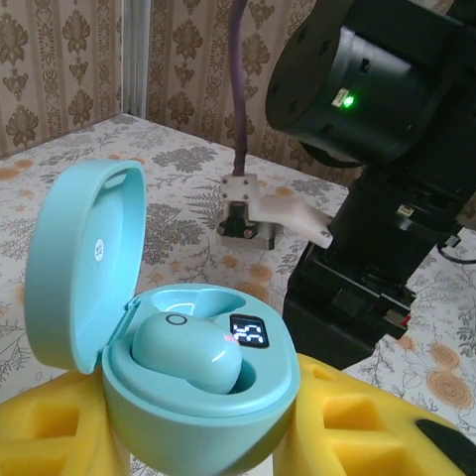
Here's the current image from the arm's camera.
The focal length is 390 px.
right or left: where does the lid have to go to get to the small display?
right
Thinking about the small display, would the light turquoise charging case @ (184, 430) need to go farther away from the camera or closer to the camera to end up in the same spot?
farther
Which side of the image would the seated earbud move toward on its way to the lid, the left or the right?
left
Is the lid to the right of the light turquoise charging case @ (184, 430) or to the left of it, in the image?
left
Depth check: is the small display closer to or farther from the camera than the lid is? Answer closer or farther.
farther
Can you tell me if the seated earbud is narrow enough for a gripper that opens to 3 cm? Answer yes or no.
yes
